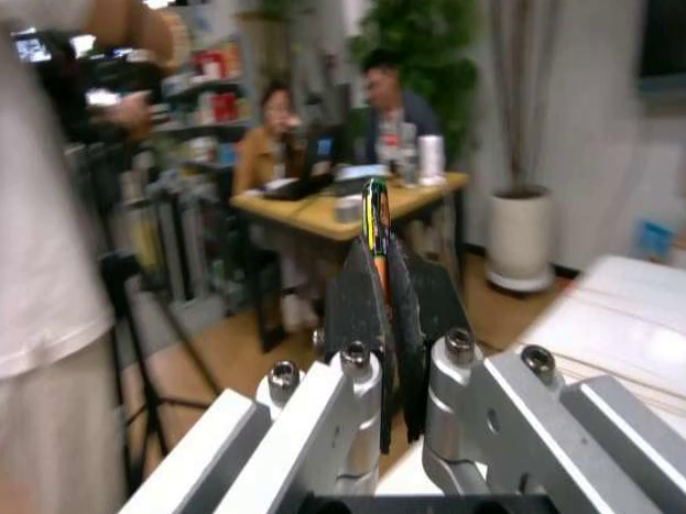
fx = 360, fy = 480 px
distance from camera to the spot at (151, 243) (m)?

Approximately 2.67 m.

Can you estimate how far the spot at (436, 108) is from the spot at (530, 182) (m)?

0.71 m

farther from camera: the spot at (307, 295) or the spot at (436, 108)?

The spot at (436, 108) is further.

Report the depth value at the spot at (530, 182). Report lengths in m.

It's roughly 2.30 m from the lens.

